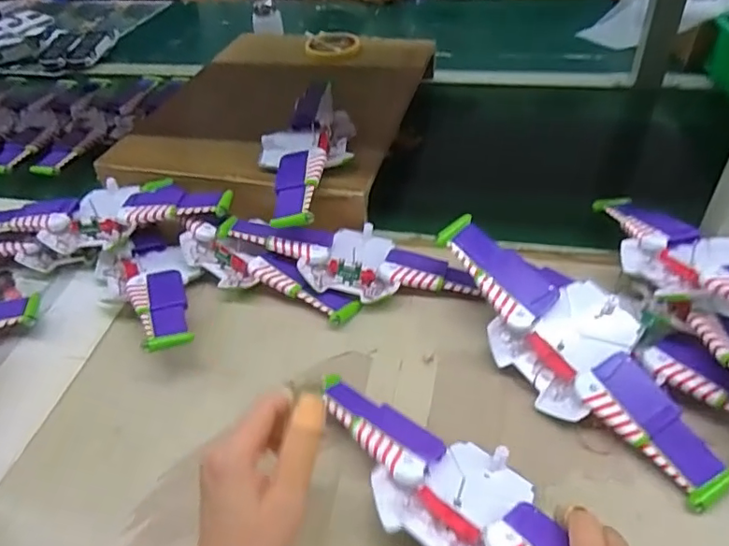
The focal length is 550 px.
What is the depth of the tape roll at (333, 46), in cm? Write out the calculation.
Endpoints: (305, 44), (361, 45)
Real span ≈ 9.5 cm
Apparent span = sqrt((361 - 305)^2 + (45 - 44)^2) = 56 px
Depth = focal length * real span / apparent span = 550 * 9.5 / 56 = 93.3 cm
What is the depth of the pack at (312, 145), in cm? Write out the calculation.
Endpoints: (343, 111), (271, 226)
Real span ≈ 16.1 cm
Apparent span = sqrt((343 - 271)^2 + (226 - 111)^2) = 136 px
Depth = focal length * real span / apparent span = 550 * 16.1 / 136 = 65.1 cm
